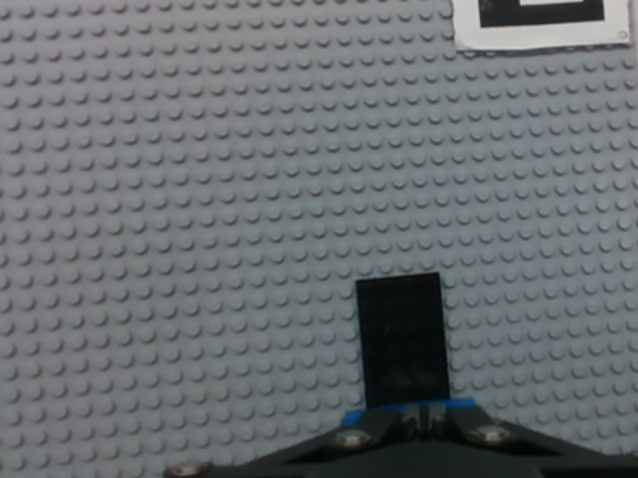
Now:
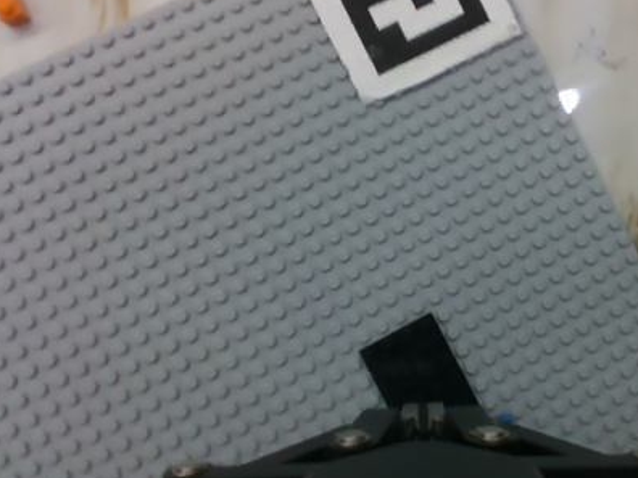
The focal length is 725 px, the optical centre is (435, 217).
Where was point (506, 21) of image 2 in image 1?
[619, 26]
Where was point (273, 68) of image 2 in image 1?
out of view
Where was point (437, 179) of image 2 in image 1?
[495, 148]
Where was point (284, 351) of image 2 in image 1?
[283, 251]
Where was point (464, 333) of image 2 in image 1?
[462, 307]
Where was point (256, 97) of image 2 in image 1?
out of view
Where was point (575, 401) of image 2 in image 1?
[542, 418]
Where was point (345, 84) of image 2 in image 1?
[445, 23]
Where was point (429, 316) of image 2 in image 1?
[435, 275]
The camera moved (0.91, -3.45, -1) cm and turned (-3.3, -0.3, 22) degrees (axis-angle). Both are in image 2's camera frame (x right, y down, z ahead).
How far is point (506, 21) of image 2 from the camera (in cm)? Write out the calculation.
Match in image 1: (619, 26)
Lens distortion: small
Without the rotation = (619, 26) rotated by (3.3, 0.3, -22) degrees = (532, -76)
Shift in y = -76 - 21 = -97 px
Pixels from centre = -76 - 217 = -293 px
Depth = (focal length * move down - pixels from centre * move ahead) / shift = (725 * (-3.45) - (-293) * (-1)) / (-97) = (-2501.25 - 293) / (-97) = -2794.25 / (-97) = 28.8 cm
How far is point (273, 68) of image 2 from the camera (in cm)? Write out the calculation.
Match in image 1: out of view, so can't triangulate
Depth ≈ 28.1 cm
